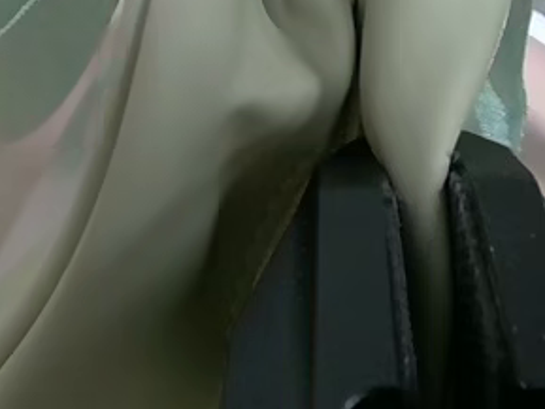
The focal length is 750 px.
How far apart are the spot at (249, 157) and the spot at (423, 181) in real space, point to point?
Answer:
In the real scene, the spot at (249, 157) and the spot at (423, 181) are separated by 1.9 cm, point to point.
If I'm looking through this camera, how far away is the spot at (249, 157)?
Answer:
The spot at (249, 157) is at a depth of 8.1 cm.
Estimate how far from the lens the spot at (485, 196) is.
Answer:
The distance from the camera to the spot at (485, 196) is 7.0 cm.
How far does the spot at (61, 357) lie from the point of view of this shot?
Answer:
From the lens, the spot at (61, 357) is about 8.1 cm away.
